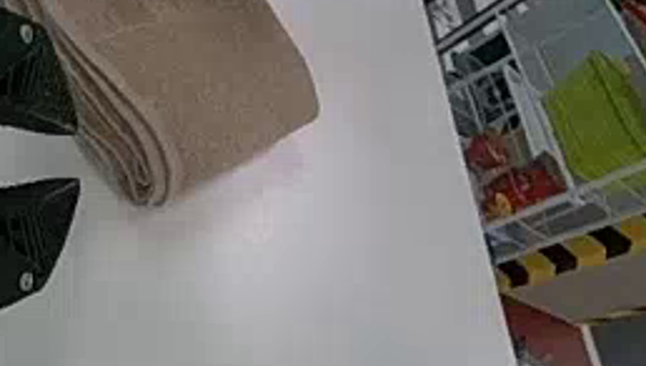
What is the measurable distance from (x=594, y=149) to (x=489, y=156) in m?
0.29

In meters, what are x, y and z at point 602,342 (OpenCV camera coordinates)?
(1.451, 0.830, 3.066)

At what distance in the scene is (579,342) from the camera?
2.84 m

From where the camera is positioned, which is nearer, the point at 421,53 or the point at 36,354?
the point at 36,354

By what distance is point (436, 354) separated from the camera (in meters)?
0.46

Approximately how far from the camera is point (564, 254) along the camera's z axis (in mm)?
2207

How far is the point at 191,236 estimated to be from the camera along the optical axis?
0.32m

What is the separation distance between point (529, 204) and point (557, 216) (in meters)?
0.22

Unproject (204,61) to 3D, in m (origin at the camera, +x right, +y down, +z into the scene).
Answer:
(-0.081, -0.083, 0.360)

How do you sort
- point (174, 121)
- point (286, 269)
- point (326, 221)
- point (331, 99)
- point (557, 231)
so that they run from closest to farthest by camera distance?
point (174, 121) → point (286, 269) → point (326, 221) → point (331, 99) → point (557, 231)

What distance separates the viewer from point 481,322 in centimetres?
52.8

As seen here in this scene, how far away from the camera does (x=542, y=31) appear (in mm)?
2123

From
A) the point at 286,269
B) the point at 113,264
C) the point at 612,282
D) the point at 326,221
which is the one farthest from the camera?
the point at 612,282

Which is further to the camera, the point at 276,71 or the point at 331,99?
the point at 331,99

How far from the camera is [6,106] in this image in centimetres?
15.1

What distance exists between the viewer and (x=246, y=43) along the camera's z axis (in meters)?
0.39

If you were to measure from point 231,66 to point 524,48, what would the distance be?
186.2 centimetres

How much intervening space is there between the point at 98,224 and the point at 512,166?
1642mm

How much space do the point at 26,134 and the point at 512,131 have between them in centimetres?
249.7

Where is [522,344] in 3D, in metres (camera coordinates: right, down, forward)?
(0.729, 0.597, 2.141)

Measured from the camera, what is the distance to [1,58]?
14.5cm

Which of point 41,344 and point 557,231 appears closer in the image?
point 41,344

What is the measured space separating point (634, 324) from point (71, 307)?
154.75 inches
